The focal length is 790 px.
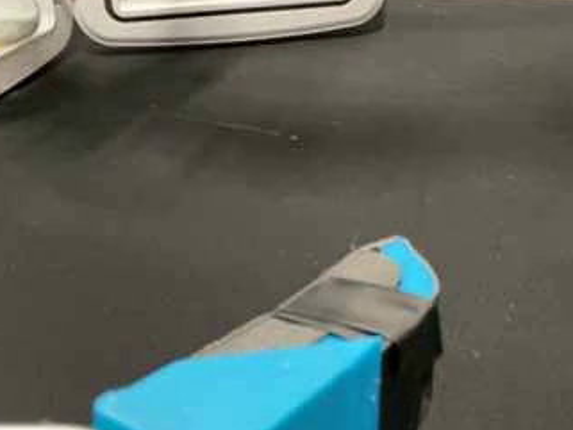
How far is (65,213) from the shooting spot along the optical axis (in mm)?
435

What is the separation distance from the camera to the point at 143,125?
0.535 metres

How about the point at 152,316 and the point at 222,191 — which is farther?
the point at 222,191

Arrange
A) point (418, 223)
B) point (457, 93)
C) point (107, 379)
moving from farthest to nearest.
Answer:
point (457, 93) → point (418, 223) → point (107, 379)

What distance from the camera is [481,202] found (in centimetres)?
42.9

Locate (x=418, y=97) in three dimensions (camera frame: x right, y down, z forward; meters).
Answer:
(0.093, -0.083, 0.560)

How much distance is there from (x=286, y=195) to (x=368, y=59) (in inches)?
9.13

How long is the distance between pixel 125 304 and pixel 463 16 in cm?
48.5

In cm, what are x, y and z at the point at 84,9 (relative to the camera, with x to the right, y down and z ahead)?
(-16.5, -16.8, 64.7)

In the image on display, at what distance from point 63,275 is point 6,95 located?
0.261 m

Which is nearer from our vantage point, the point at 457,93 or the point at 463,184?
the point at 463,184

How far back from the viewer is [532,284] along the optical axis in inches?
14.26

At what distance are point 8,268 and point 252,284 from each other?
120mm

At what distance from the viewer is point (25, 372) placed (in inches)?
12.72

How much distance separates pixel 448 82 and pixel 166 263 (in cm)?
28.8

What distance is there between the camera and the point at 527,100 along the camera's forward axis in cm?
54.7

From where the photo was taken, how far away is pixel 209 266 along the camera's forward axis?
0.384 meters

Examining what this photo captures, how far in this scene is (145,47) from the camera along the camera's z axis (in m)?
0.676

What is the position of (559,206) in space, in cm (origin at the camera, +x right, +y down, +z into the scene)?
(14.4, -0.5, 42.2)

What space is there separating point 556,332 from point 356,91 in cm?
28.4

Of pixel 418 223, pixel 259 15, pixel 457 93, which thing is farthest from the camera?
pixel 259 15

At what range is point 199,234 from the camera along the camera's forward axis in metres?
0.410

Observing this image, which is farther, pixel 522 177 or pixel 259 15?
pixel 259 15
